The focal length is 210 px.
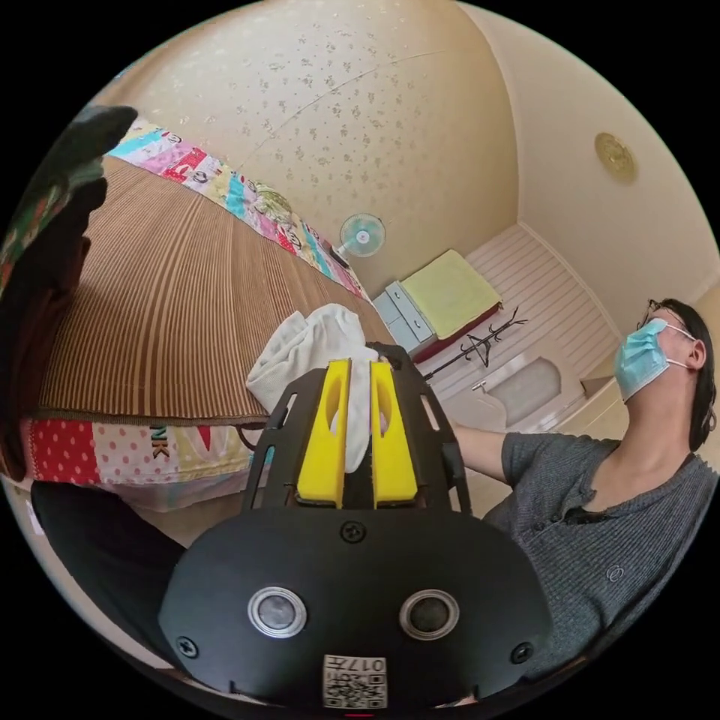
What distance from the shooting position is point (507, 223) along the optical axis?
2.566 meters

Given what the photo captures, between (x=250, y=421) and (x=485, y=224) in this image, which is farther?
(x=485, y=224)

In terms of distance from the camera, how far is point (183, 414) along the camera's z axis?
0.837 feet

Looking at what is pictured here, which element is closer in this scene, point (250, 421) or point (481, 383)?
point (250, 421)

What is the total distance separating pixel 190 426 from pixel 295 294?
2.205ft

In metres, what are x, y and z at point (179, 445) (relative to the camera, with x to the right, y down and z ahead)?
(-0.277, 0.116, 0.234)

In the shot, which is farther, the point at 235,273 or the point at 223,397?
the point at 235,273

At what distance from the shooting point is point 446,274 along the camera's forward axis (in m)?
2.725

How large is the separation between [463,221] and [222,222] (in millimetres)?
2976

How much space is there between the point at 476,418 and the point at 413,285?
7.285 ft

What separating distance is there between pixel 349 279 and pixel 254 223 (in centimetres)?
101.2

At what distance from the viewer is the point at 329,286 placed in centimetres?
122.9

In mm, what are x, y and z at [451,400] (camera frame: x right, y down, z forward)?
(1361, 492, 3068)

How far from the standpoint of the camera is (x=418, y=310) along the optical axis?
2785 millimetres

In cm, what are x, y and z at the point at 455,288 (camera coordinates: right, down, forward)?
(128.7, -110.8, 267.1)

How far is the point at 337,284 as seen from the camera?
1.400 m

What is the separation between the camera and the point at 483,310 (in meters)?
2.549

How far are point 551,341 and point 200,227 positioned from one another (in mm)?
3898

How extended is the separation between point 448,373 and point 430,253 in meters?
1.810

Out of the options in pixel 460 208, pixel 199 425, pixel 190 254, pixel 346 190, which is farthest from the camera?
pixel 460 208

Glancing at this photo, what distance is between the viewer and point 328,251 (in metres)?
1.818

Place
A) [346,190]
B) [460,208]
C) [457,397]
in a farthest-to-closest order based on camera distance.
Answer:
[457,397]
[460,208]
[346,190]

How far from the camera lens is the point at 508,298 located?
2.700 metres
